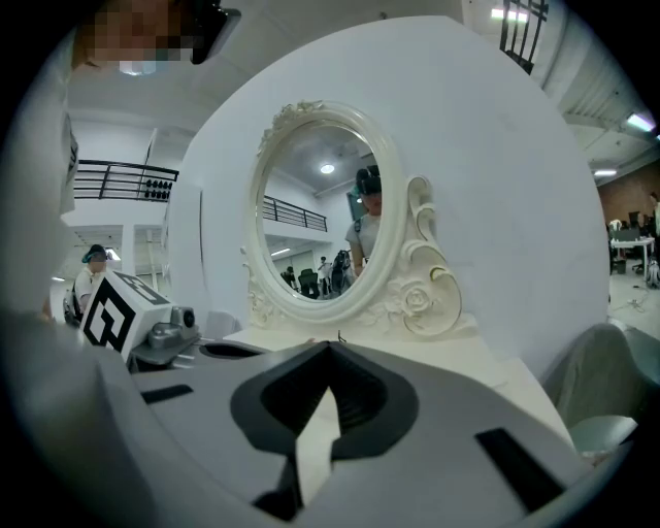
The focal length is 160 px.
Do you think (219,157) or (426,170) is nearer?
(426,170)

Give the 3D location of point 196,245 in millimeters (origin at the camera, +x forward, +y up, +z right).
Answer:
(961, 142, -1030)

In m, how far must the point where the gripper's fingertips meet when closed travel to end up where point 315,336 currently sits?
0.333

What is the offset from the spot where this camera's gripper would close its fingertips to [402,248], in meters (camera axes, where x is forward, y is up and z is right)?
(0.173, 0.084, 0.142)

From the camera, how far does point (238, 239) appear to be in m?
0.650

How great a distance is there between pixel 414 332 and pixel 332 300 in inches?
7.65

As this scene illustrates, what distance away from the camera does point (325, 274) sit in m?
0.420

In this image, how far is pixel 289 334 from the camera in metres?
0.450

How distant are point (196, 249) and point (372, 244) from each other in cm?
128.1

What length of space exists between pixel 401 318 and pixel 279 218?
18.62 inches

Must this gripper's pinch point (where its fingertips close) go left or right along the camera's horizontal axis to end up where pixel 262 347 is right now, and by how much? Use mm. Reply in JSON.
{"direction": "left", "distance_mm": 187}

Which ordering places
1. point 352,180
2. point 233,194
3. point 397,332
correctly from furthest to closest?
point 233,194, point 352,180, point 397,332

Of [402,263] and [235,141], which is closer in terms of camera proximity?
[402,263]

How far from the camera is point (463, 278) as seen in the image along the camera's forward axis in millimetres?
251

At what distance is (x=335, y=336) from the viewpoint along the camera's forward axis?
37.0 centimetres

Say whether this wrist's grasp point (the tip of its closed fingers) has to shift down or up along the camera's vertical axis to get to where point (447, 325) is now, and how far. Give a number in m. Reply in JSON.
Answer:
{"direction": "down", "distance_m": 0.062}

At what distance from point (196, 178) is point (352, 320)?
71.85 inches

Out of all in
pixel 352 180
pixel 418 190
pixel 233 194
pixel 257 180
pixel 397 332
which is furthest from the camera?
pixel 233 194

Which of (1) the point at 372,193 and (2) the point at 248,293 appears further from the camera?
(2) the point at 248,293

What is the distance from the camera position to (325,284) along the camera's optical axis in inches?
16.45

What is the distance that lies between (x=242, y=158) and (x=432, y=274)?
91.2cm

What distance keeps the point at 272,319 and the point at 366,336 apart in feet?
1.068

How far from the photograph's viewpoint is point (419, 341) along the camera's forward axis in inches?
10.76

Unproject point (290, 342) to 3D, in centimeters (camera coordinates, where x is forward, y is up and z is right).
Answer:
(39.4, -21.6, -11.3)

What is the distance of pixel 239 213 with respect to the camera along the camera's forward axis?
0.640 metres

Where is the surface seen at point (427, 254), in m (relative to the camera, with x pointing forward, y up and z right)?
(0.258, 0.019, 0.176)

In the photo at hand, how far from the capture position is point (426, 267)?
0.265 m
